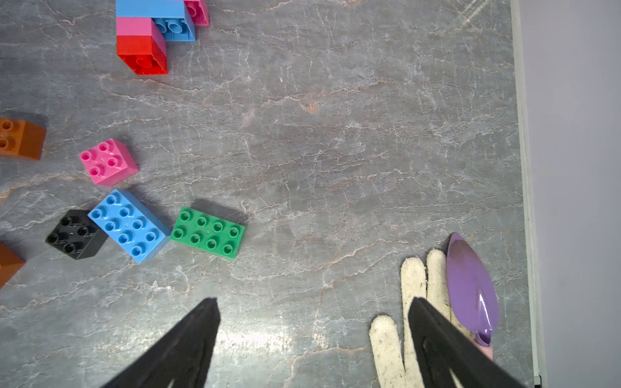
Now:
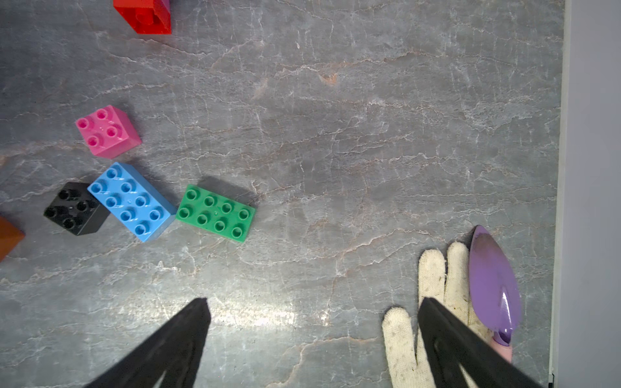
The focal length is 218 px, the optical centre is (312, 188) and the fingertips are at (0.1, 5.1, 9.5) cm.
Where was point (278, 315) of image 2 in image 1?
[269, 329]
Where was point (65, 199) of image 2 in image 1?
[67, 225]
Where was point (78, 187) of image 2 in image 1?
[79, 213]
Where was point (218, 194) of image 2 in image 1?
[210, 215]
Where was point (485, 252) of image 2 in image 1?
[461, 257]
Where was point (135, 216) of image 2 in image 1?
[132, 239]
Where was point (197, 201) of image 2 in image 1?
[190, 222]
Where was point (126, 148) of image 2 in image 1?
[124, 176]
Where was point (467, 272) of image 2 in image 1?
[446, 277]
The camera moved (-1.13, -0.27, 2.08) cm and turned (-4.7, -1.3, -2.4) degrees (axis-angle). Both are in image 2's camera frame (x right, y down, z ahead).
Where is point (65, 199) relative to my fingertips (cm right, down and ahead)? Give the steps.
Match in image 1: (67, 225)
Lens distortion: small
Without the rotation = (67, 225) rotated by (4.7, 1.3, 2.4) degrees = (79, 196)
Shift in x = 79 - 65 = 14 px
Pixels from centre = 79 - 312 = -233 px
Depth = (focal length * move right - pixels from centre * move ahead) / shift = (218 * (-1.13) - (-233) * 2.08) / 14 = (-246.34 - (-484.64)) / 14 = 238.3 / 14 = 17.0 cm
Right of the camera = (x - centre x) * depth / focal length = (65 - 312) * 17.0 / 218 = -19.3 cm
Down from the camera = (y - centre y) * depth / focal length = (199 - 188) * 17.0 / 218 = 0.9 cm
Offset = (right, down, depth) - fingertips = (-19.3, 0.9, 17.0) - (0.1, 5.1, 9.5) = (-19.4, -4.2, 7.5) cm
If I closed now, would that point be between the fingertips? no
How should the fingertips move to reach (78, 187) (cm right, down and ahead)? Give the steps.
Match in image 1: (79, 213)
Lens distortion: small
Without the rotation = (79, 213) rotated by (4.7, 1.3, 2.4) degrees = (90, 185)
Shift in x = 90 - 78 = 12 px
Pixels from centre = 90 - 312 = -222 px
Depth = (focal length * move right - pixels from centre * move ahead) / shift = (218 * (-1.13) - (-222) * 2.08) / 12 = (-246.34 - (-461.76)) / 12 = 215.42 / 12 = 18.0 cm
Right of the camera = (x - centre x) * depth / focal length = (78 - 312) * 18.0 / 218 = -19.3 cm
Down from the camera = (y - centre y) * depth / focal length = (187 - 188) * 18.0 / 218 = -0.1 cm
Offset = (right, down, depth) - fingertips = (-19.3, -0.1, 18.0) - (0.1, 5.1, 9.5) = (-19.4, -5.2, 8.5) cm
If I closed now, would that point be between the fingertips? no
